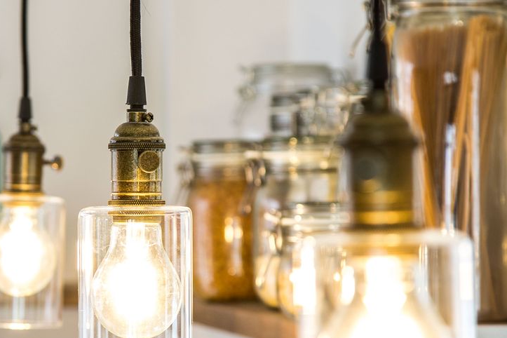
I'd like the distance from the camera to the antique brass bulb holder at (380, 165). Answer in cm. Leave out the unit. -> 86.9
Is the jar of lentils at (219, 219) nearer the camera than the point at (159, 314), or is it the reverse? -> point at (159, 314)
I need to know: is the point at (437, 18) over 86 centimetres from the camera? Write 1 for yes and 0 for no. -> 1
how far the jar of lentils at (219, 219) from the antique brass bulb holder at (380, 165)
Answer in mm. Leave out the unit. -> 737
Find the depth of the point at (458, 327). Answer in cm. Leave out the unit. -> 91.0
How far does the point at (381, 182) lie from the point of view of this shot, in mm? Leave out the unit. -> 866
